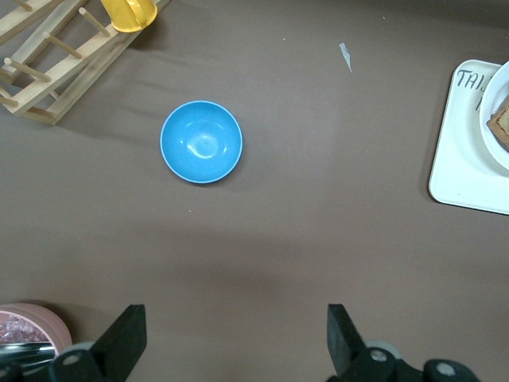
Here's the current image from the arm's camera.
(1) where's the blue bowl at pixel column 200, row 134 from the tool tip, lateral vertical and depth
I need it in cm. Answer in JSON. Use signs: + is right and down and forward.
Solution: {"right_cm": -9.0, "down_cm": -13.4, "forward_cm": 39.3}
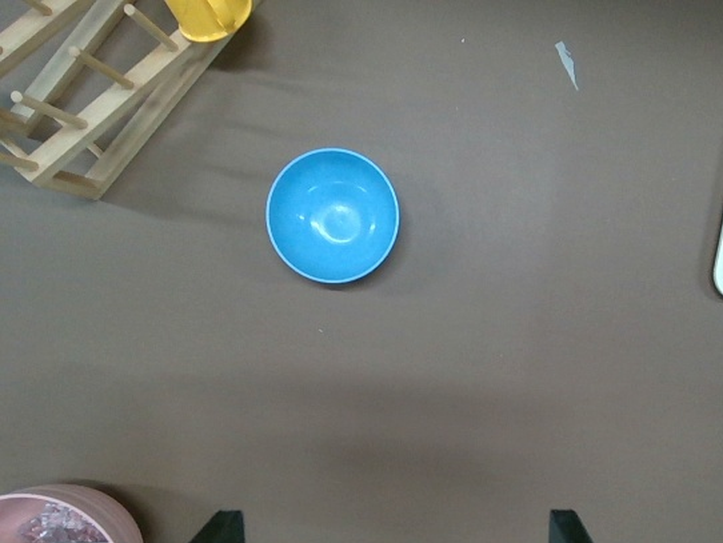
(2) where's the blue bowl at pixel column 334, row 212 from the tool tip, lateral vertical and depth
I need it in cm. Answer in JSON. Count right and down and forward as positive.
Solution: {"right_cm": -9.6, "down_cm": -15.0, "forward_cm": 41.3}
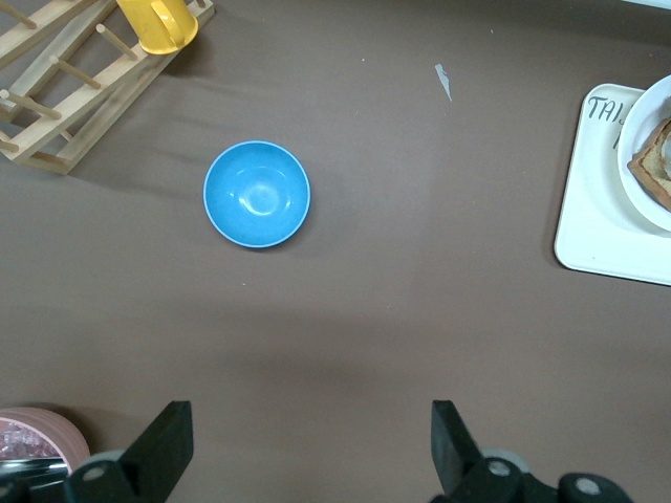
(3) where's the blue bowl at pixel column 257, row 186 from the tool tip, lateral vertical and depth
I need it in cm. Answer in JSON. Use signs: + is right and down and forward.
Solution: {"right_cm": -10.2, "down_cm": -12.3, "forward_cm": 40.1}
